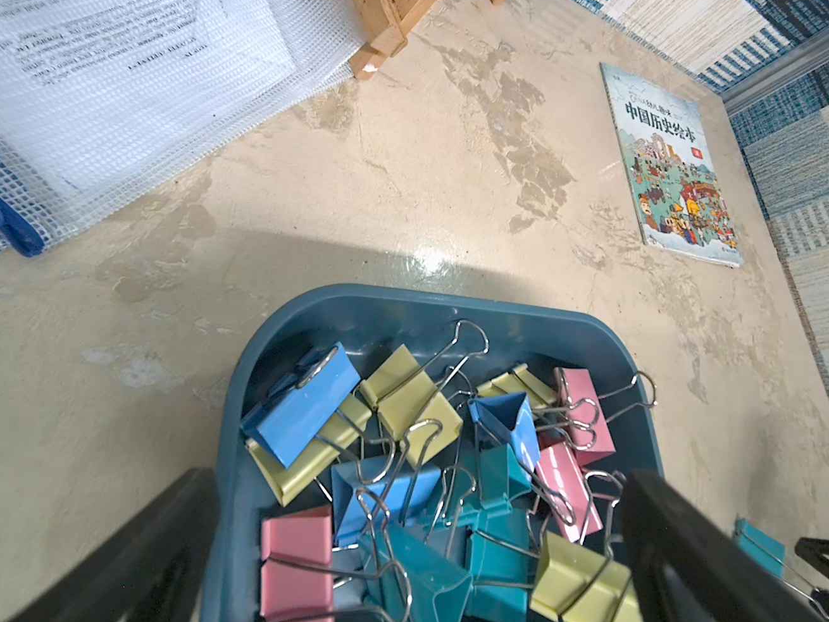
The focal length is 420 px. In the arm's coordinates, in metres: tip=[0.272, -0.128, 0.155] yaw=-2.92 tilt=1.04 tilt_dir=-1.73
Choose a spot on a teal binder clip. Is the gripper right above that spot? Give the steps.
Teal binder clip: at (442, 579)
Spot straight below the gripper: (287, 481)
Error right in the image ≈ 0.061 m
Error up in the image ≈ -0.034 m
Image right, in the arm's axes = (cos(yaw), sin(yaw)) = (cos(-2.92), sin(-2.92)) = (-0.976, -0.220)
Image up, in the arm's axes = (-sin(yaw), cos(yaw)) = (0.220, -0.976)
Move = error right * image right + error up * image up = 0.061 * (-0.976, -0.220) + (-0.034) * (0.220, -0.976) = (-0.067, 0.020) m
Goal = tip + move = (0.272, -0.128) + (-0.067, 0.020) = (0.205, -0.108) m
Distance to move = sqrt((-0.067)^2 + 0.020^2) = 0.070 m
Lined up (within 0.02 m)? 0.070 >= 0.02, so no
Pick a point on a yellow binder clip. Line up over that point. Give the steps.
Yellow binder clip: at (517, 376)
Spot straight below the gripper: (287, 481)
Error right in the image ≈ 0.146 m
Error up in the image ≈ 0.055 m
Image right, in the arm's axes = (cos(yaw), sin(yaw)) = (cos(-2.92), sin(-2.92)) = (-0.976, -0.220)
Image up, in the arm's axes = (-sin(yaw), cos(yaw)) = (0.220, -0.976)
Move = error right * image right + error up * image up = 0.146 * (-0.976, -0.220) + 0.055 * (0.220, -0.976) = (-0.130, -0.086) m
Goal = tip + move = (0.272, -0.128) + (-0.130, -0.086) = (0.142, -0.214) m
Distance to move = sqrt((-0.130)^2 + (-0.086)^2) = 0.156 m
Lined up to begin with (within 0.02 m)? 0.156 >= 0.02, so no
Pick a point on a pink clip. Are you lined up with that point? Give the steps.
Pink clip: at (299, 593)
Spot straight below the gripper: (287, 481)
Error right in the image ≈ 0.012 m
Error up in the image ≈ -0.039 m
Image right, in the arm's axes = (cos(yaw), sin(yaw)) = (cos(-2.92), sin(-2.92)) = (-0.976, -0.220)
Image up, in the arm's axes = (-sin(yaw), cos(yaw)) = (0.220, -0.976)
Move = error right * image right + error up * image up = 0.012 * (-0.976, -0.220) + (-0.039) * (0.220, -0.976) = (-0.020, 0.035) m
Goal = tip + move = (0.272, -0.128) + (-0.020, 0.035) = (0.252, -0.093) m
Distance to move = sqrt((-0.020)^2 + 0.035^2) = 0.040 m
Lined up (within 0.02 m)? 0.040 >= 0.02, so no
